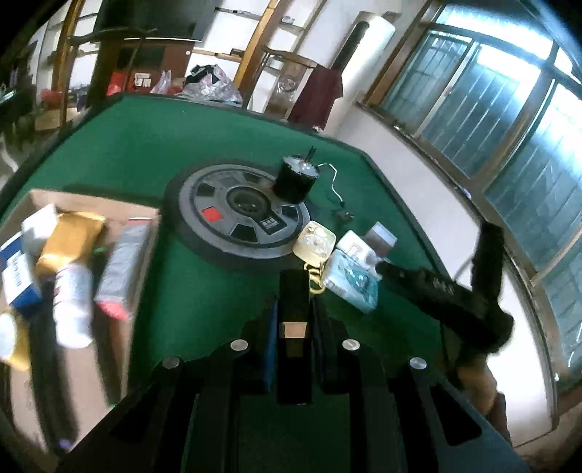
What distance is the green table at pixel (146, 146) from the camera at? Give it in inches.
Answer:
Around 11.4 in
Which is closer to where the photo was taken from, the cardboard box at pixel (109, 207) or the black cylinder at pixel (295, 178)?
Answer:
The cardboard box
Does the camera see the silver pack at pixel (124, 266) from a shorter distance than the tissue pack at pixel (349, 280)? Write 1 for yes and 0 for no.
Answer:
1
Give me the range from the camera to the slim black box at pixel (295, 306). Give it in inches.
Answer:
Around 4.4 in
